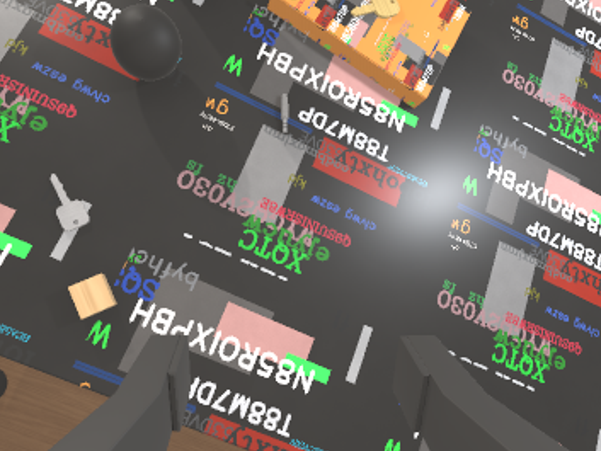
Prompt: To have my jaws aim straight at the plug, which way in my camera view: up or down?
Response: Up.

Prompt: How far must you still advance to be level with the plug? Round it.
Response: ~0.28 m.

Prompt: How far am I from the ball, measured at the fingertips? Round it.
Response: ~0.28 m.

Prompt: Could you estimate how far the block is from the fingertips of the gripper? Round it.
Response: ~0.23 m.

